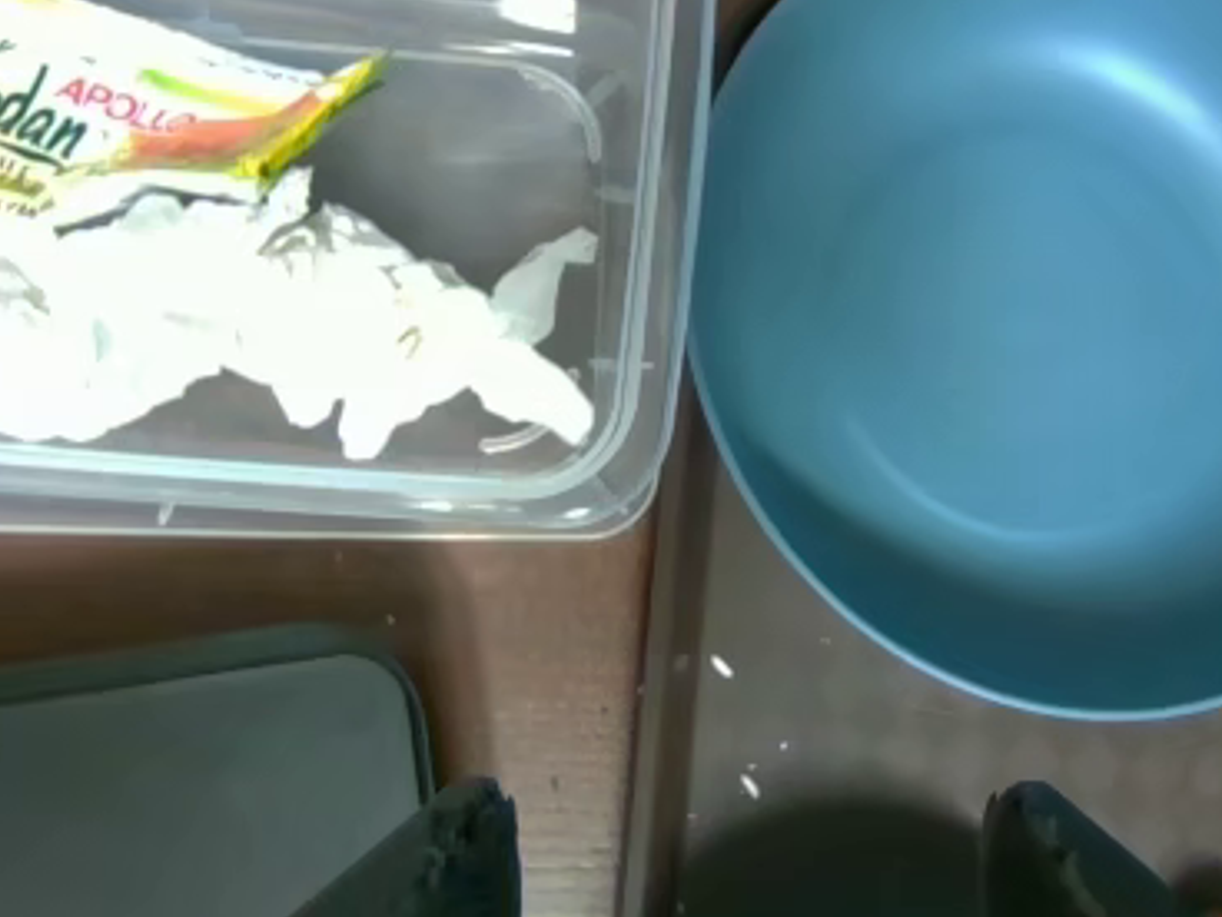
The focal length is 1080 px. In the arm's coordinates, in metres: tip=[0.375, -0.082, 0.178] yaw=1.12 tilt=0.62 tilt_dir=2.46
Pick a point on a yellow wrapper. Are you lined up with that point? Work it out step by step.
Yellow wrapper: at (34, 91)
Going straight down, the gripper lands at: (623, 692)
Offset right in the picture: about -0.145 m
Offset up in the picture: about 0.142 m
Picture right, in the arm's axes = (cos(yaw), sin(yaw)) = (cos(1.12), sin(1.12)) = (0.436, 0.900)
Picture up, in the arm's axes = (-sin(yaw), cos(yaw)) = (-0.900, 0.436)
Move = offset right * picture right + offset up * picture up = -0.145 * (0.436, 0.900) + 0.142 * (-0.900, 0.436) = (-0.191, -0.069) m
New position = tip + move = (0.375, -0.082) + (-0.191, -0.069) = (0.184, -0.151) m
Distance to move = sqrt((-0.191)^2 + (-0.069)^2) = 0.203 m
Lined up (within 0.02 m)? 0.203 >= 0.02, so no
